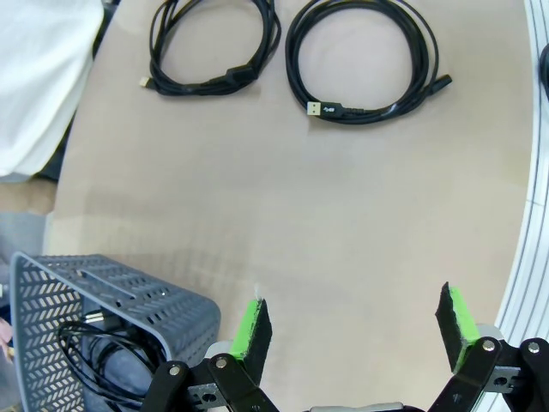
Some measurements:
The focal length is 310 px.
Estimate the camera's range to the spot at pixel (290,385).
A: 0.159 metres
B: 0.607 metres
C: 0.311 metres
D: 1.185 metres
C: 0.311 metres
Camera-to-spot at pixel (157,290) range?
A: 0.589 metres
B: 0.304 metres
B: 0.304 metres
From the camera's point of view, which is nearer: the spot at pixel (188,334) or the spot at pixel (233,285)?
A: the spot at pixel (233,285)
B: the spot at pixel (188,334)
B: the spot at pixel (188,334)
